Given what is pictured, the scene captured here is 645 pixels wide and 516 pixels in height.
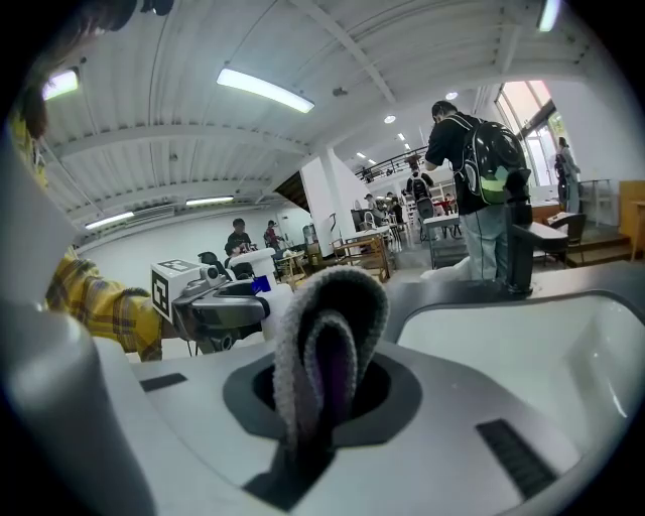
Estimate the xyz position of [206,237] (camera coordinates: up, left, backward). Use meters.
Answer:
(0.654, 3.486, -3.760)

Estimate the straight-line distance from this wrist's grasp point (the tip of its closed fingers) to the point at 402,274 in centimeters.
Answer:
251.1

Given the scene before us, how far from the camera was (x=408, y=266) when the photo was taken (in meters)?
2.413

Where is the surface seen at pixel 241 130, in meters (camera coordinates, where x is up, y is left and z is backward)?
(2.011, 1.309, -1.765)

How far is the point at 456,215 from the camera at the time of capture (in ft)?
5.162

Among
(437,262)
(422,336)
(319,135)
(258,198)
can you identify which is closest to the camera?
(422,336)

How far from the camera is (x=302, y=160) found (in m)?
2.984

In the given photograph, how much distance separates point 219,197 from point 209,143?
1.617 metres

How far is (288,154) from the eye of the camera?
2.938 metres

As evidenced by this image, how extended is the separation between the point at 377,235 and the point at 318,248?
1768 millimetres

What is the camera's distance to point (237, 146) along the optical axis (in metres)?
2.118

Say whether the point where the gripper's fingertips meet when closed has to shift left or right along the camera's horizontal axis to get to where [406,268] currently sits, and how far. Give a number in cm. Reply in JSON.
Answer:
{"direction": "right", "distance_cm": 139.9}

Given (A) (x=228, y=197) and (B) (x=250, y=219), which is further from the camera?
(B) (x=250, y=219)

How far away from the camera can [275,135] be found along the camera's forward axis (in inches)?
86.66

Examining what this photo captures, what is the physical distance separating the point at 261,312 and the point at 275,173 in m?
4.316

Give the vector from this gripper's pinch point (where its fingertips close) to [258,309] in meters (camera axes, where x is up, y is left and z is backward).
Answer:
(0.003, 0.060, -0.034)

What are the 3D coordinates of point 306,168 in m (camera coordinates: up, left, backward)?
(2.225, 0.458, -3.391)

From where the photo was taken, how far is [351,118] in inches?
82.15

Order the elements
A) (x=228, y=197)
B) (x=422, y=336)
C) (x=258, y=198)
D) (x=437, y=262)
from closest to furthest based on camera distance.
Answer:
(x=422, y=336) < (x=437, y=262) < (x=228, y=197) < (x=258, y=198)

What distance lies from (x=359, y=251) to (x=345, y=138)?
2239 mm

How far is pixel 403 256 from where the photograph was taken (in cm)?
242.8

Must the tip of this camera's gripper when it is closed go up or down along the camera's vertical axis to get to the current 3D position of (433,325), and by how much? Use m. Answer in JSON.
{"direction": "down", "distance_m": 0.044}

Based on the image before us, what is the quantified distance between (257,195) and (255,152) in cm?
183.7

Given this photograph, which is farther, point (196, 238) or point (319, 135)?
point (196, 238)

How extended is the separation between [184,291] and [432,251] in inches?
96.28

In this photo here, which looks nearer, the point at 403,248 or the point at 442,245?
the point at 442,245

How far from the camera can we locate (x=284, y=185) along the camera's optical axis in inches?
167.93
